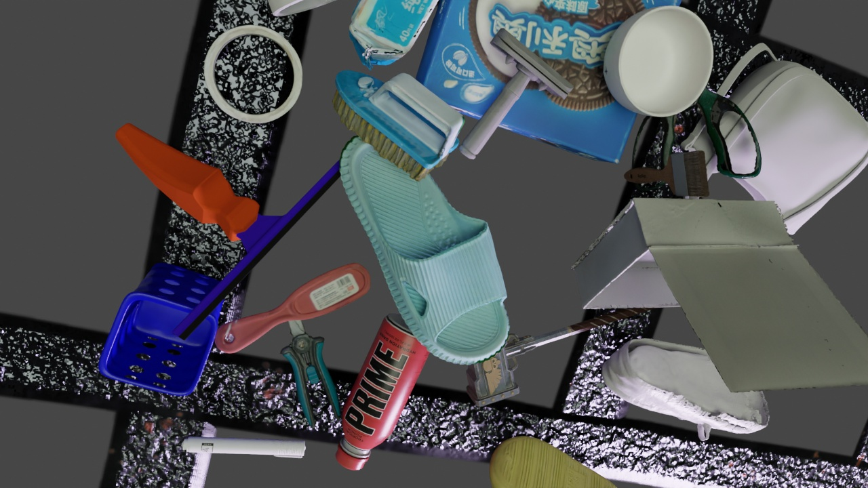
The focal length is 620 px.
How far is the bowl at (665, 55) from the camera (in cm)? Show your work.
Edge pixels: (660, 6), (660, 117)
Actual span ~ 11.1 cm
Span in the image = 117 - 6 = 111 px
Distance from the camera = focal length * actual span / span in the image = 620 * 11.1 / 111 = 62.0 cm
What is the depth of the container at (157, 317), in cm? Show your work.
Edge pixels: (183, 268), (144, 388)
Actual span ~ 12.2 cm
Span in the image = sqrt((183 - 144)**2 + (388 - 268)**2) = 126 px
Distance from the camera = focal length * actual span / span in the image = 620 * 12.2 / 126 = 60.0 cm
